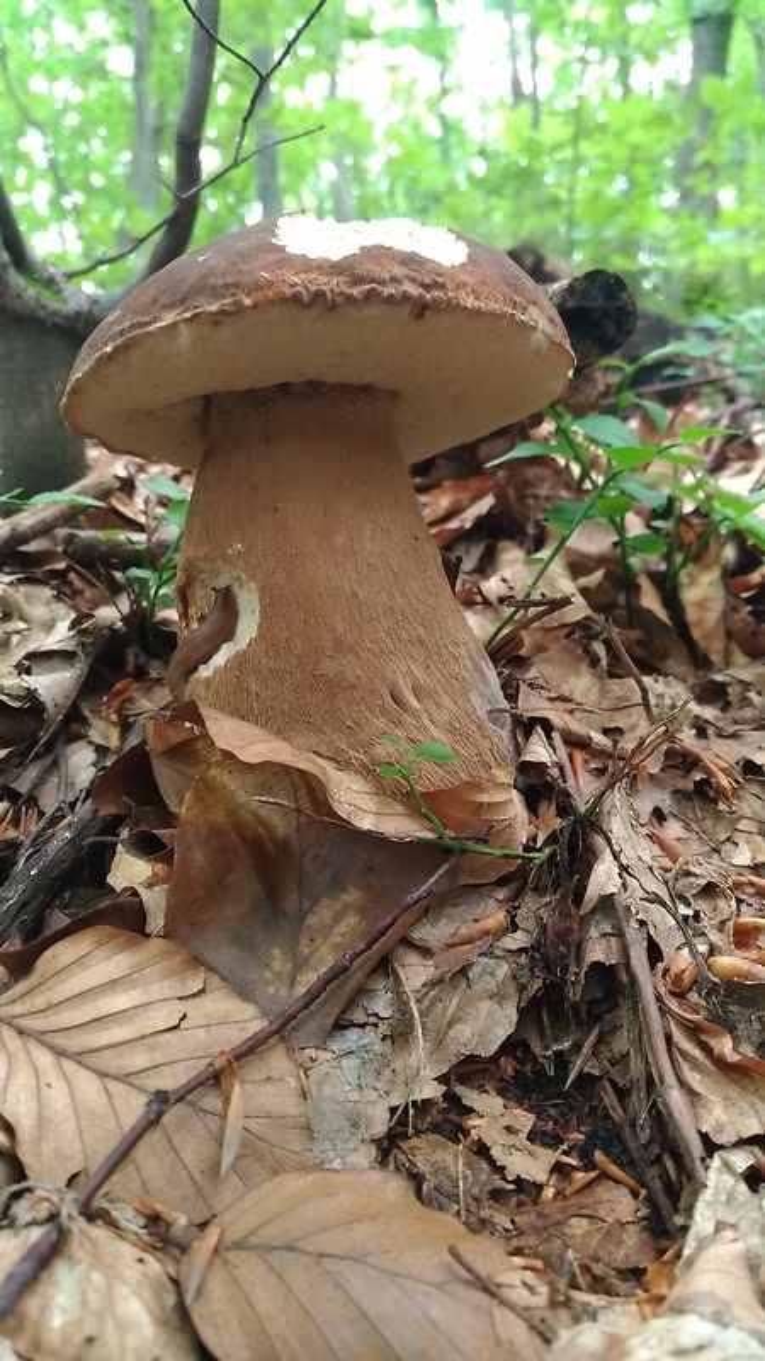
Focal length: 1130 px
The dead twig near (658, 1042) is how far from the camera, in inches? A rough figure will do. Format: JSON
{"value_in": 9}
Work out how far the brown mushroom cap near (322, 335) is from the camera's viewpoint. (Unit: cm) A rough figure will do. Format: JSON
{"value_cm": 25}
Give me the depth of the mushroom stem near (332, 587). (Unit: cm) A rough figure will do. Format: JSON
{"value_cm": 28}
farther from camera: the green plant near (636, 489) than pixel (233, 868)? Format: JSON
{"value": true}
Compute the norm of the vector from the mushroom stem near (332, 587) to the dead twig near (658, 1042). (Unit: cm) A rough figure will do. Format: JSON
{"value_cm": 13}
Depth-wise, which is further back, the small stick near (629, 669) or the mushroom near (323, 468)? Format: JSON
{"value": "small stick"}
